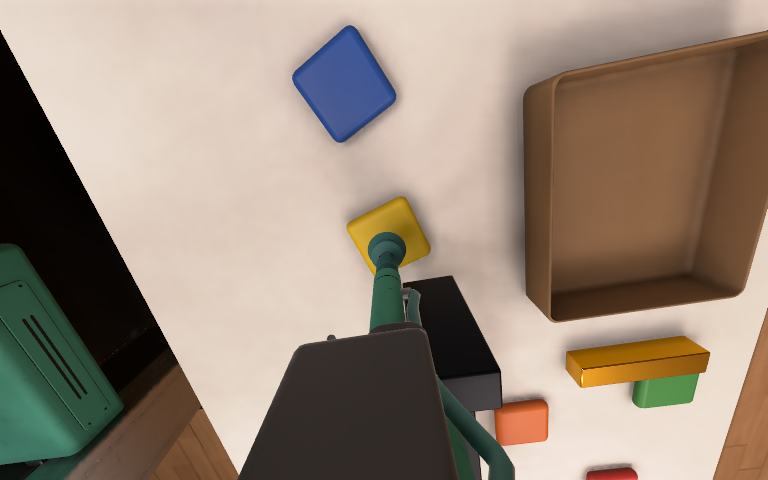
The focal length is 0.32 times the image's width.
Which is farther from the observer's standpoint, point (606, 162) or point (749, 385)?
point (749, 385)

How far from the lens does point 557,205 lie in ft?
0.904

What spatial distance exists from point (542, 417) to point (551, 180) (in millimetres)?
318

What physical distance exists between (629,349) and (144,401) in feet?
2.392

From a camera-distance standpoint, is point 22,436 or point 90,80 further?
point 22,436

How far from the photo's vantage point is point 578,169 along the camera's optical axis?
26.4cm

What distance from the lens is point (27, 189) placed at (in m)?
0.950

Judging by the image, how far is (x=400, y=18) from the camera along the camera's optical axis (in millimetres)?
228

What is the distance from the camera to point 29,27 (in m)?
0.233

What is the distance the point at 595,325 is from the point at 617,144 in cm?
20.8

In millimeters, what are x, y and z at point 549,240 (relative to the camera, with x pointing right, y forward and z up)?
(146, 239, 0)

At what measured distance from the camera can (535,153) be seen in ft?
0.778

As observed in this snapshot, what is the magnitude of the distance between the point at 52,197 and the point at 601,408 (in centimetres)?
163.0

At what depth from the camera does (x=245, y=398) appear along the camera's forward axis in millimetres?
369

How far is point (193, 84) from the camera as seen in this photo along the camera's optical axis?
246 mm

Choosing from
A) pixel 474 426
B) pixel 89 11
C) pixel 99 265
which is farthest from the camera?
pixel 99 265

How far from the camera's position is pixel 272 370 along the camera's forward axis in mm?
353

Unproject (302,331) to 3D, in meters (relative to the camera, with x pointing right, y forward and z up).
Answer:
(-0.100, 0.332, -0.112)

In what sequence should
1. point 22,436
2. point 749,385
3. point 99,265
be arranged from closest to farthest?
point 22,436 < point 99,265 < point 749,385

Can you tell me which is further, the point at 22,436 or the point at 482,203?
the point at 22,436

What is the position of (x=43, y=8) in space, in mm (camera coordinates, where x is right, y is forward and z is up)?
(-287, 228, 195)

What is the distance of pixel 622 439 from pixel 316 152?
1.856 feet

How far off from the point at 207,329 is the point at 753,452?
267.6cm
